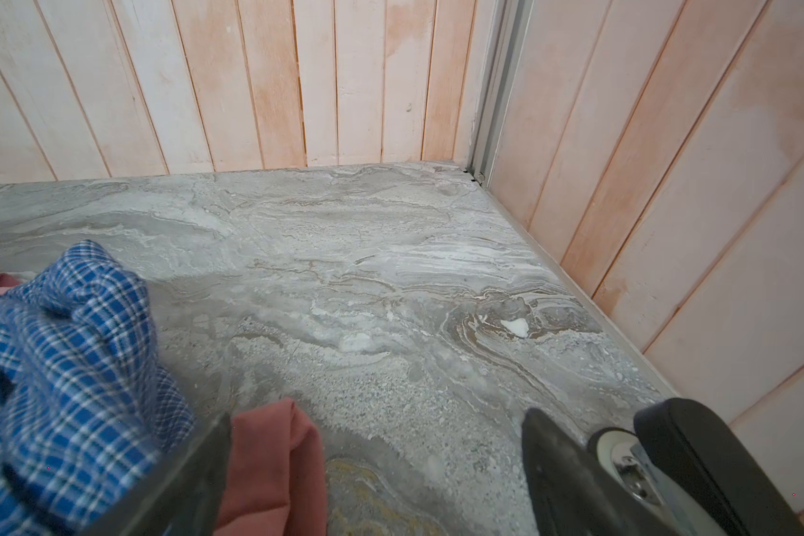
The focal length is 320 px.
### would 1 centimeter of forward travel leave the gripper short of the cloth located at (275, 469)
Yes

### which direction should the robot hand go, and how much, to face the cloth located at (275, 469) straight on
Left by 4.6 centimeters, down by 6.9 centimeters

